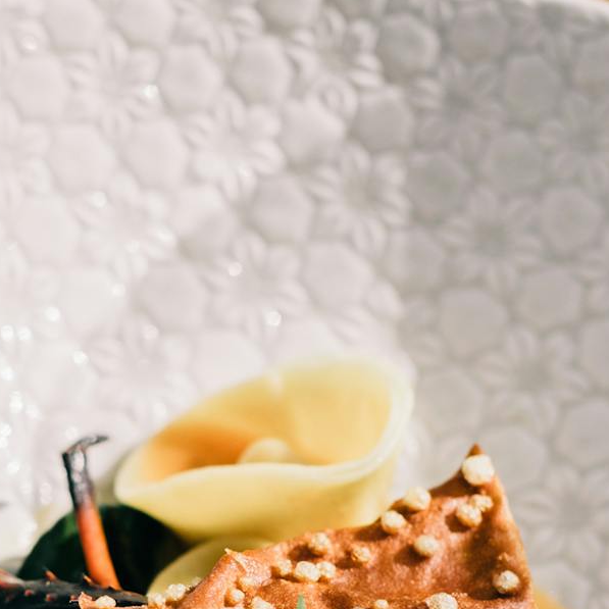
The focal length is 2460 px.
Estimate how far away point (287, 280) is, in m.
0.57
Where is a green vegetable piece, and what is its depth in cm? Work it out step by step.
Pixel: (123, 546)
Edge pixels: (22, 560), (180, 542)
Size in pixels = √((180 − 22)² + (560 − 542)²) = 159 px
True size ≈ 3.4 cm
Distance = focal length × true size / size in pixels = 2460 × 3.4 / 159 = 52.6 cm
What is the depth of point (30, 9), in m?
0.54
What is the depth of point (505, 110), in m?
0.56
